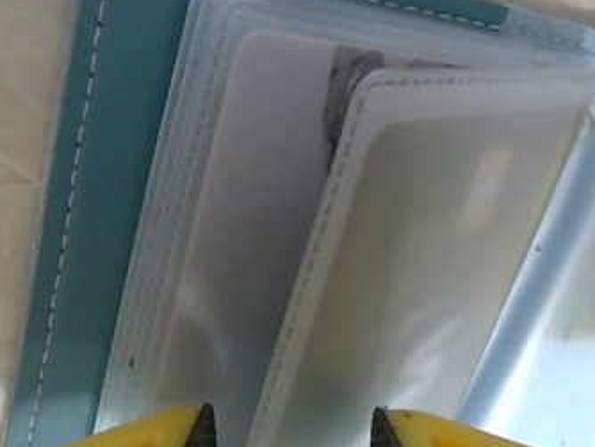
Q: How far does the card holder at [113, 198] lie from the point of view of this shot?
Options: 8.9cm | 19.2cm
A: 8.9cm
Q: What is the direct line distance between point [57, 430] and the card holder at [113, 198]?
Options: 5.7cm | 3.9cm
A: 3.9cm
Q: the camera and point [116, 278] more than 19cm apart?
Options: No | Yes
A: No
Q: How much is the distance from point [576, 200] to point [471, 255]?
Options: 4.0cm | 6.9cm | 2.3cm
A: 2.3cm
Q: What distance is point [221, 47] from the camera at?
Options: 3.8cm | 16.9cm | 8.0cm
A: 8.0cm
